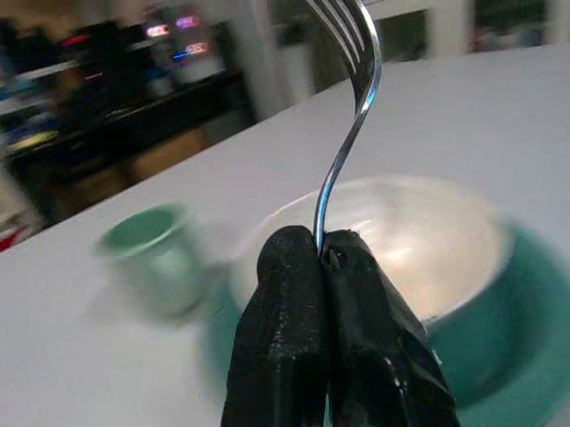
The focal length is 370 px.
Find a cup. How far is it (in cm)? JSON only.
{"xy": [149, 249], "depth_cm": 27.8}
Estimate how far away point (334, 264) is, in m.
0.077
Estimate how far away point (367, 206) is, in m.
0.281
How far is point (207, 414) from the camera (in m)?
0.224
